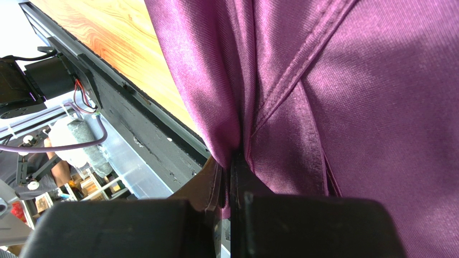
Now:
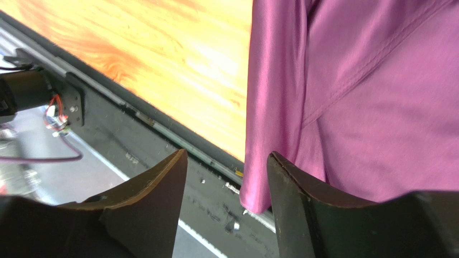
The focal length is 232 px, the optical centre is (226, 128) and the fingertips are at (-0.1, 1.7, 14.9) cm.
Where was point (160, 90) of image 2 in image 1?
[130, 63]
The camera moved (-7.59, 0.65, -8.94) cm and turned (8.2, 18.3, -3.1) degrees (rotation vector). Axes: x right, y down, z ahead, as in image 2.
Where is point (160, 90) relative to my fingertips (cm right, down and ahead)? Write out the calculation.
Same point in image 1: (130, 63)
Lens distortion: small
Corrected for the turn = (130, 63) rotated by (-8.2, -18.3, 3.1) degrees = (36, 80)
Parallax in x = 36 - 160 = -124 px
Pixels from centre = 36 - 226 = -190 px
Depth = (focal length * move right - pixels from centre * move ahead) / parallax = (232 * (-7.59) - (-190) * (-8.94)) / (-124) = (-1760.88 - 1698.6) / (-124) = -3459.48 / (-124) = 27.9 cm
Right of the camera = (x - centre x) * depth / focal length = (160 - 226) * 27.9 / 232 = -7.9 cm
Down from the camera = (y - centre y) * depth / focal length = (90 - 128) * 27.9 / 232 = -4.6 cm
From the fingertips = (right, down, depth) - fingertips = (-7.9, -4.6, 27.9) - (-0.1, 1.7, 14.9) = (-7.8, -6.3, 13.0) cm
Between the fingers? no
